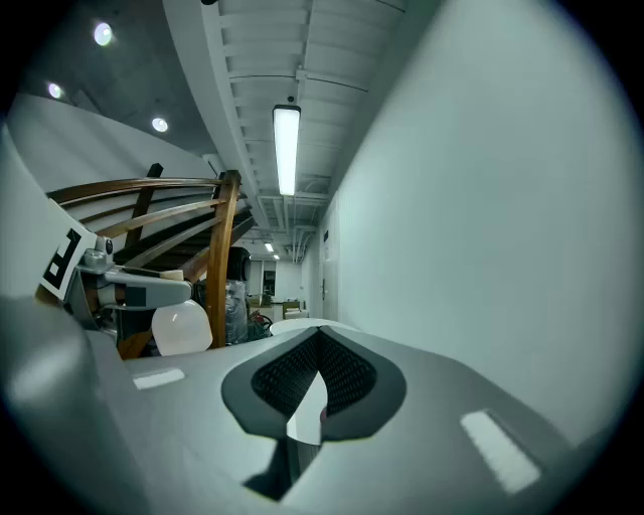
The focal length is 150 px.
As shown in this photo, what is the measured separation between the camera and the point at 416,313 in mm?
528

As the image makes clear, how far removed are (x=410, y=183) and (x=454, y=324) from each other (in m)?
0.569

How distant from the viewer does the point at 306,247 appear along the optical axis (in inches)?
153.94

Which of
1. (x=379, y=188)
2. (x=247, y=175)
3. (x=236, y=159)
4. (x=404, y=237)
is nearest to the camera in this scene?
(x=404, y=237)

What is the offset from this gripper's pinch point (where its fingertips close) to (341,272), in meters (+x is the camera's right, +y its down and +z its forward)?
(0.186, 0.102, 1.337)

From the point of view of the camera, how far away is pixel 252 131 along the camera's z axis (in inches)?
45.71

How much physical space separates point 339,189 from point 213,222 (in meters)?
1.310

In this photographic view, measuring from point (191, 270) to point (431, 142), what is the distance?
5.587 feet

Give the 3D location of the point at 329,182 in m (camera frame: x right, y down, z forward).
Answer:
(0.094, -1.058, 2.046)

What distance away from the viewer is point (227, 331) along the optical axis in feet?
5.191

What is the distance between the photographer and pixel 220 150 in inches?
44.55

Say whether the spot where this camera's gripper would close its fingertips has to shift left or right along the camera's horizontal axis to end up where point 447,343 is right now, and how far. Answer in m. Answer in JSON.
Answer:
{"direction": "right", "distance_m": 0.410}

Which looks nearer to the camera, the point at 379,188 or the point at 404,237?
the point at 404,237

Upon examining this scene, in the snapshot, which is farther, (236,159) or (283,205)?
(283,205)

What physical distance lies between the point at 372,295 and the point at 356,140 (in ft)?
4.093

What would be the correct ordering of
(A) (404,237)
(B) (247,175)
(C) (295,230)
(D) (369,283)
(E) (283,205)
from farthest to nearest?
1. (C) (295,230)
2. (E) (283,205)
3. (B) (247,175)
4. (D) (369,283)
5. (A) (404,237)

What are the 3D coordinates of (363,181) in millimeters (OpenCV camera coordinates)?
(293, -537, 1005)

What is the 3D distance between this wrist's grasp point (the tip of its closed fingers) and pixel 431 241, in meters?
0.554

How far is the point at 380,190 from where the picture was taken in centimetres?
79.9

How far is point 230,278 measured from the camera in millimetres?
2411

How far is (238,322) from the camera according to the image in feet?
5.738

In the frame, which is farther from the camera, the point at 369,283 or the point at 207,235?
the point at 207,235

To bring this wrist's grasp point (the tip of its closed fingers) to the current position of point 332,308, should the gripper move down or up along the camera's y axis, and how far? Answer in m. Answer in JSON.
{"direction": "down", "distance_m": 0.558}

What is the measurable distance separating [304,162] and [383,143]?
122.1 cm

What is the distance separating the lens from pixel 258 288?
418.8 centimetres

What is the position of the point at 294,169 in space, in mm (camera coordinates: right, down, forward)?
(-288, -870, 1382)

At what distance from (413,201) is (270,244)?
350.7cm
